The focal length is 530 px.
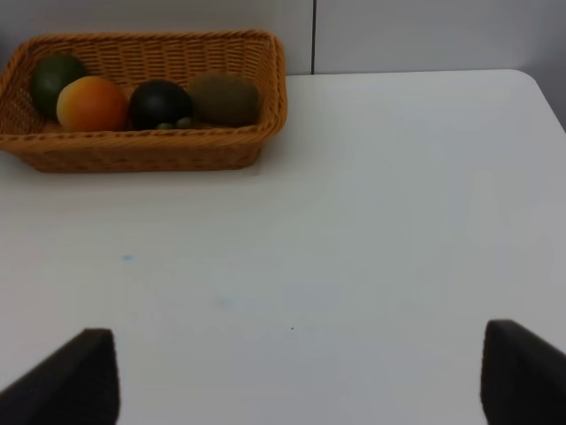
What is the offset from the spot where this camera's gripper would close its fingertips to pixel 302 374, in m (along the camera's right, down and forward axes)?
(0.010, 0.087, 0.277)

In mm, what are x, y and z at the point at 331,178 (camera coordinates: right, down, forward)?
(50, -38, 544)

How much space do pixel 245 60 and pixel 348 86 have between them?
0.132m

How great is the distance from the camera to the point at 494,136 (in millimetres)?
584

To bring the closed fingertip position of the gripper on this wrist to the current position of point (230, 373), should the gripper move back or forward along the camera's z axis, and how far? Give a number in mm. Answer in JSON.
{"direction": "forward", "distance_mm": 280}

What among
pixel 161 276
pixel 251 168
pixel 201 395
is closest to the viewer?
pixel 201 395

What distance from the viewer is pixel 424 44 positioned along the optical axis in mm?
645

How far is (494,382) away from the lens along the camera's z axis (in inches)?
4.84

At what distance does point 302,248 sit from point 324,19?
0.289 metres

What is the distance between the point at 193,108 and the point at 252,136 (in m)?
0.101

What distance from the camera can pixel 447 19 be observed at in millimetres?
621

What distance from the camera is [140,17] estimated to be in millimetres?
607

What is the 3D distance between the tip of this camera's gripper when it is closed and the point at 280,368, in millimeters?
293

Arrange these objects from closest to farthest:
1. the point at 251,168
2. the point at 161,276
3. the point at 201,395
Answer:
the point at 201,395
the point at 161,276
the point at 251,168

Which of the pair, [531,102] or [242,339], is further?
[531,102]

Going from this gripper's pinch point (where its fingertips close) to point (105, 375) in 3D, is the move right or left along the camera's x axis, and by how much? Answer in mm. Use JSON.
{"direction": "left", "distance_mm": 45}

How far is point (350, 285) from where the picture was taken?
45.1cm

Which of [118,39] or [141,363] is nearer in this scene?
[141,363]

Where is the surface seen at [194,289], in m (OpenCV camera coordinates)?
(-0.075, 0.063, 0.452)

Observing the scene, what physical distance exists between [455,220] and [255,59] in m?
0.291

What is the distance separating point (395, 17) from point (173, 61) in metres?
0.260

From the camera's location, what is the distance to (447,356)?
15.93 inches

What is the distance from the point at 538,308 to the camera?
1.417 ft

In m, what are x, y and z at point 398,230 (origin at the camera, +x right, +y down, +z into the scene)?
(0.107, 0.013, 0.493)

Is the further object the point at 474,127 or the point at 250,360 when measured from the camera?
the point at 474,127

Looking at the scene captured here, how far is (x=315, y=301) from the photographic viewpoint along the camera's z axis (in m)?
0.441

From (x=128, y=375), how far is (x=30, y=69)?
0.378 metres
